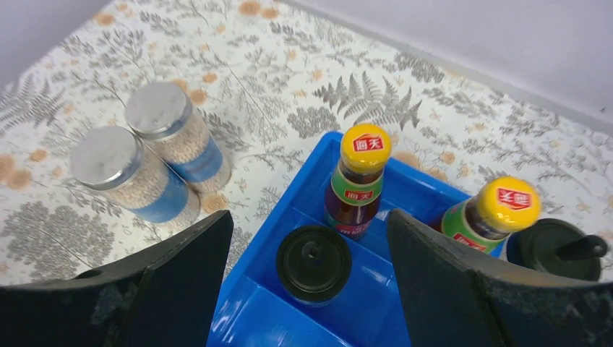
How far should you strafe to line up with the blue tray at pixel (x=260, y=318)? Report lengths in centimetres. 5.2 cm left, roughly.
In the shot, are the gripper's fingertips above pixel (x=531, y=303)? Yes.
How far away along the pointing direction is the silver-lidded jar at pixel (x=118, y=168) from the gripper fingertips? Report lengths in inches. Roughly 3.4 in.
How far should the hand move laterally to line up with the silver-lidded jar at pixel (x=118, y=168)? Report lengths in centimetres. It's 15.6 cm left.
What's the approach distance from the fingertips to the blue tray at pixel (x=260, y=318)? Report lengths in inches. 0.7 in along the approach axis.
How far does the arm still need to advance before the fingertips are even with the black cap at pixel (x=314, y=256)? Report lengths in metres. Still 0.023 m.
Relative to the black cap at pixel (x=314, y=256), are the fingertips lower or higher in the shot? In the shot, the fingertips appear higher than the black cap at pixel (x=314, y=256).
